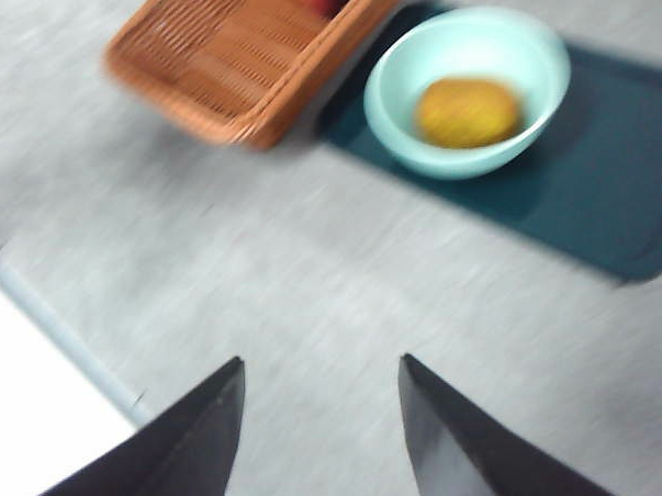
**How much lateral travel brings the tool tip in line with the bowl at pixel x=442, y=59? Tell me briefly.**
Roughly 0.091 metres right for the bowl at pixel x=442, y=59.

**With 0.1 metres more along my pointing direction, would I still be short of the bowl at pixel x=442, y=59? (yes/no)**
yes

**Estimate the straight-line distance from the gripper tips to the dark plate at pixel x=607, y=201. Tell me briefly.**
Around 0.276 metres, I'd say.

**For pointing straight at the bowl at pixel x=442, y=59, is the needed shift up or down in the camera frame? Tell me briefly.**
Head up to aim at the bowl at pixel x=442, y=59.

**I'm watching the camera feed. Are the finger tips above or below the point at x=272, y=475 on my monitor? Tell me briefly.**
The finger tips appear above the point at x=272, y=475 in the shot.

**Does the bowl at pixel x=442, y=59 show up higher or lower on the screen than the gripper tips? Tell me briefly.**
The bowl at pixel x=442, y=59 is higher in the picture.

